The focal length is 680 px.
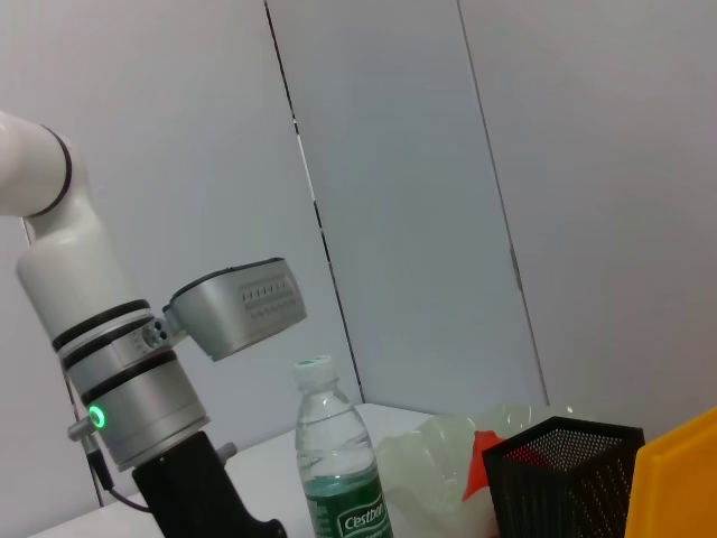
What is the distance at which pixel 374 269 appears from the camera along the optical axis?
0.965 meters

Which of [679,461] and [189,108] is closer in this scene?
[679,461]

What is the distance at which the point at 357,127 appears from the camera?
91.6 centimetres

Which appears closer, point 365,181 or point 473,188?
point 473,188

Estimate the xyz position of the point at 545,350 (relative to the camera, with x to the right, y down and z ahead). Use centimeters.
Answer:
(19.0, 8.5, 72.1)

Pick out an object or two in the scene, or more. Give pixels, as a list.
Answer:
- clear ribbed water bottle [335, 472]

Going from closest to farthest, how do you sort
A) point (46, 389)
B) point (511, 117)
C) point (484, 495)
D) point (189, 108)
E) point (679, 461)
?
point (679, 461), point (484, 495), point (511, 117), point (46, 389), point (189, 108)

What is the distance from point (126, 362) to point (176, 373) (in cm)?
3.3

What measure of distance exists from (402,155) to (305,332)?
33.5 centimetres

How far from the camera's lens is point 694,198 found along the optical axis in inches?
21.50

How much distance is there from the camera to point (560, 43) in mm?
616

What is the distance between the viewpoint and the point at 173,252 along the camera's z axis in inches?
37.16

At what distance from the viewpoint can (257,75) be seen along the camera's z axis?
102.4 centimetres

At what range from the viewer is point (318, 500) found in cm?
50.4

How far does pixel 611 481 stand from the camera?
1.302 feet

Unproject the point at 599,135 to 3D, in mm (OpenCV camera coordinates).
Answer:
(207, -120, 604)

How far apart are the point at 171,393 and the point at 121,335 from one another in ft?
0.155

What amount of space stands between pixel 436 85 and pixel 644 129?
0.872 ft
